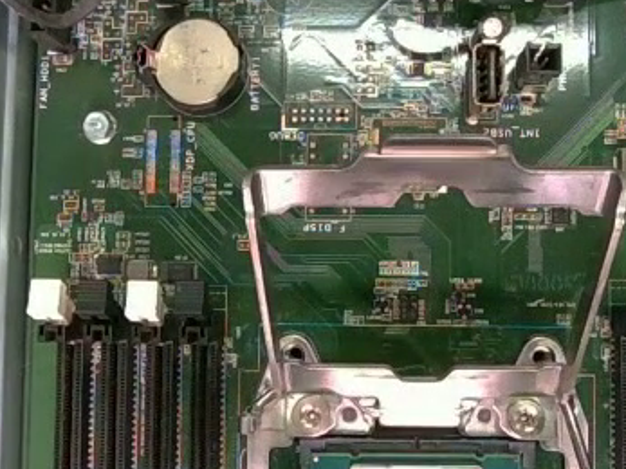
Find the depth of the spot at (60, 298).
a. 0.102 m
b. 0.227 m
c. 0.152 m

c

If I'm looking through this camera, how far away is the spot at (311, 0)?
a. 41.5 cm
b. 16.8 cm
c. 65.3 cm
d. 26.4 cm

b

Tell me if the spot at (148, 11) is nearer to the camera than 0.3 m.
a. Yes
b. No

a

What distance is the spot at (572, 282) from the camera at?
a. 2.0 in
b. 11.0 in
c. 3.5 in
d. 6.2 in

d

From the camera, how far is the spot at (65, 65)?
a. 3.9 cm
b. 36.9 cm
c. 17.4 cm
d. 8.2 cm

c

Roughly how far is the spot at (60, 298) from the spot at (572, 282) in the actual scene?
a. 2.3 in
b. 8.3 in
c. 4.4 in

c

